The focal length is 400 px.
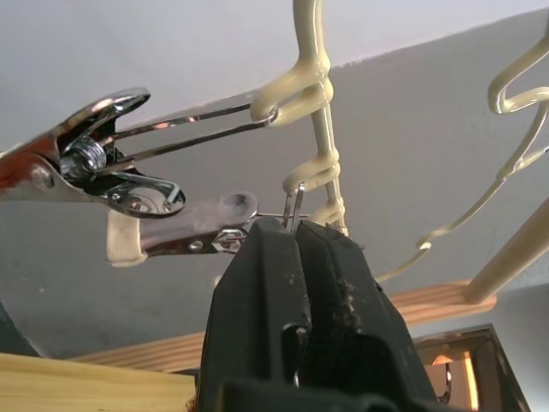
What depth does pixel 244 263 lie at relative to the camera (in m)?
0.076

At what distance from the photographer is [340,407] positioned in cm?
4.7

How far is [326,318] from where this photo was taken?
0.068 meters

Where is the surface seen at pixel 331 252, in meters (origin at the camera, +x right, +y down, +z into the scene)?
(0.011, 0.009, 0.078)

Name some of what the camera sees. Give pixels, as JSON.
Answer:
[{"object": "clip", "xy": [223, 234]}]

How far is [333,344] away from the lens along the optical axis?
0.213 ft

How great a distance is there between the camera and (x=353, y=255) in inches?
3.10

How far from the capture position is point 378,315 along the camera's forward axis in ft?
0.221

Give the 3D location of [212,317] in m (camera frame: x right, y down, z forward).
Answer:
(-0.011, 0.019, 0.067)

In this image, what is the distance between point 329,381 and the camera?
2.62 inches

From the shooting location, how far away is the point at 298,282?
2.80 inches
